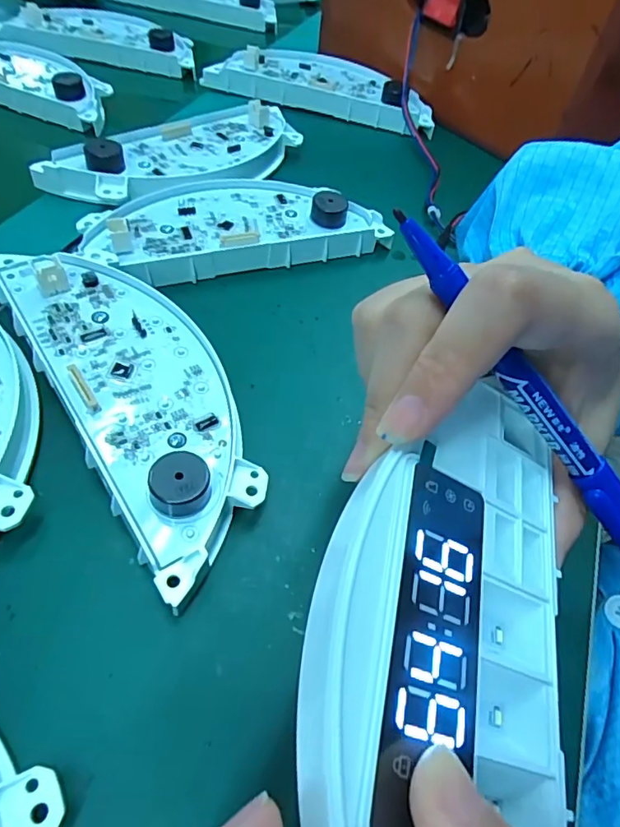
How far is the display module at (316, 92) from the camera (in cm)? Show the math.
Opposite edges: (202, 69), (434, 123)
Physical size ≈ 19.3 cm
Size in the image = √((434 − 202)² + (123 − 69)²) = 238 px
Focal length ≈ 520 px
Distance from the camera = focal length × physical size / size in the image = 520 × 19.3 / 238 = 42.2 cm
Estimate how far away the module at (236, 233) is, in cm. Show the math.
Opposite edges: (76, 251), (364, 207)
Physical size ≈ 17.1 cm
Size in the image = √((364 − 76)² + (251 − 207)²) = 291 px
Distance from the camera = focal length × physical size / size in the image = 520 × 17.1 / 291 = 30.6 cm
